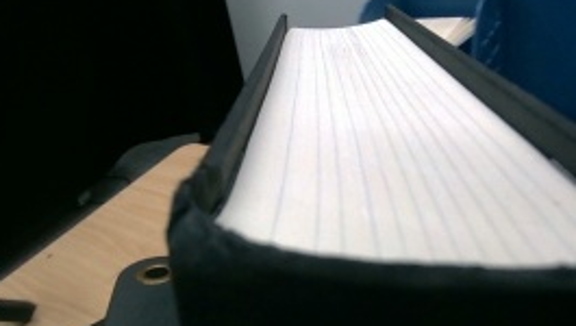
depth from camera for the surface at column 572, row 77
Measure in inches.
The estimated depth of the surface at column 572, row 77 from the camera is 14 inches.
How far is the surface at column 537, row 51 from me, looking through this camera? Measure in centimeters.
Relative to the camera, the surface at column 537, row 51 sits at a depth of 36 centimeters.
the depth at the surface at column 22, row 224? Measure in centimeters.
The surface at column 22, row 224 has a depth from the camera of 164 centimeters.
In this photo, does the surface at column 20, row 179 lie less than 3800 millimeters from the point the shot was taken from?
yes
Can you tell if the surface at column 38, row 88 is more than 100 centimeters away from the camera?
yes
